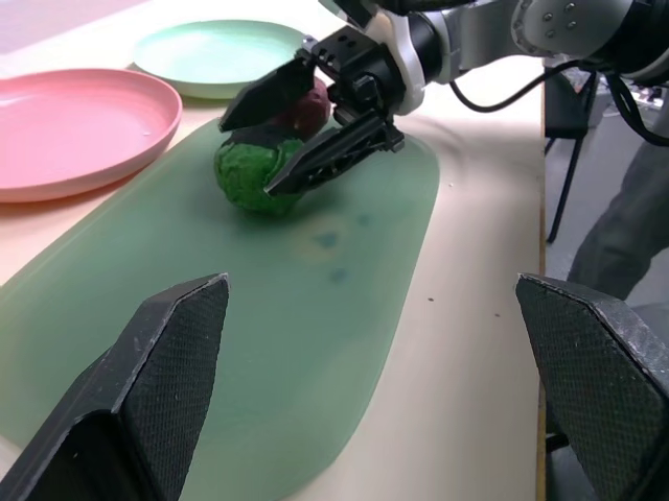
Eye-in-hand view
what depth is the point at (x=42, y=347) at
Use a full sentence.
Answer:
The point at (x=42, y=347) lies at roughly 20.2 cm from the camera.
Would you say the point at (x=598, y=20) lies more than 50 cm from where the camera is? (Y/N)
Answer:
N
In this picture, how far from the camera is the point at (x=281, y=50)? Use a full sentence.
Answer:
Measured from the camera, the point at (x=281, y=50) is 49.2 cm away.
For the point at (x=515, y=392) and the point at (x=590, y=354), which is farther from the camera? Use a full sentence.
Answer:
As for the point at (x=515, y=392) and the point at (x=590, y=354), the farther away is the point at (x=515, y=392).
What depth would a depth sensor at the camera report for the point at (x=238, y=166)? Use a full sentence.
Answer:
The point at (x=238, y=166) is at a depth of 24.2 cm.
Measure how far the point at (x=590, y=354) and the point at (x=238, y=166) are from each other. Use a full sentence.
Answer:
The distance separating the point at (x=590, y=354) and the point at (x=238, y=166) is roughly 20.8 cm.
